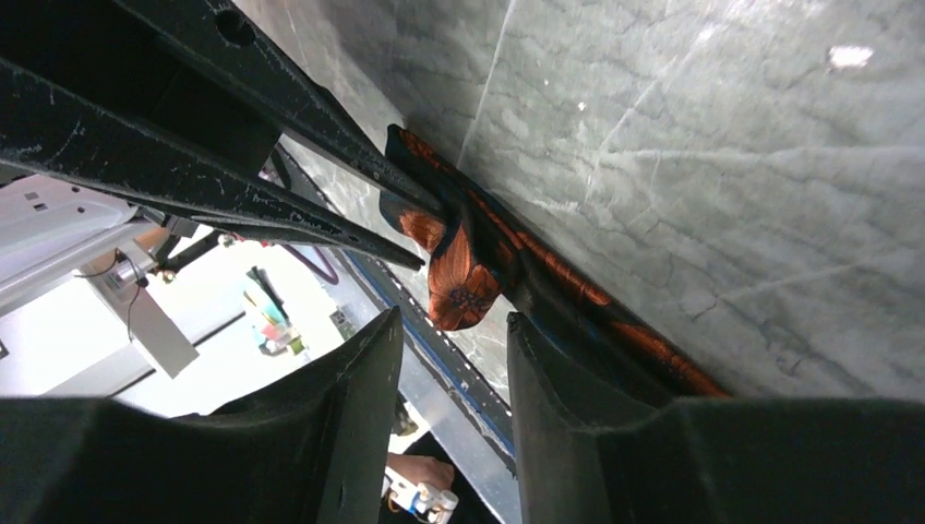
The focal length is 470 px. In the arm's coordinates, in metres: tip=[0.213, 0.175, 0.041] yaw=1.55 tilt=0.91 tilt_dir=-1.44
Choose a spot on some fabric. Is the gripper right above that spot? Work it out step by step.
Fabric: at (492, 261)
Spot straight below the gripper: (455, 317)
Offset right in the image ≈ -0.002 m
Offset up in the image ≈ 0.014 m
Image right, in the arm's axes = (cos(yaw), sin(yaw)) = (cos(1.55), sin(1.55)) = (0.021, 1.000)
Image up, in the arm's axes = (-sin(yaw), cos(yaw)) = (-1.000, 0.021)
Move = offset right × image right + offset up × image up = -0.002 × (0.021, 1.000) + 0.014 × (-1.000, 0.021) = (-0.014, -0.002) m
Goal = tip + move = (0.213, 0.175) + (-0.014, -0.002) = (0.199, 0.173) m
Length of the move = √((-0.014)² + (-0.002)²) = 0.014 m
Lined up (within 0.02 m)? 0.014 < 0.02, so yes
